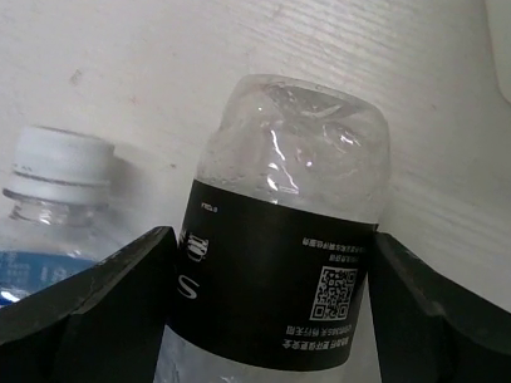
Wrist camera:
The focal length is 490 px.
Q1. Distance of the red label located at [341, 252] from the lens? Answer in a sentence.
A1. I can't tell, because I don't see any red label.

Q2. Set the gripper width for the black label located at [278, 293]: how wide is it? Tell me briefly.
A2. 2.1 inches or so.

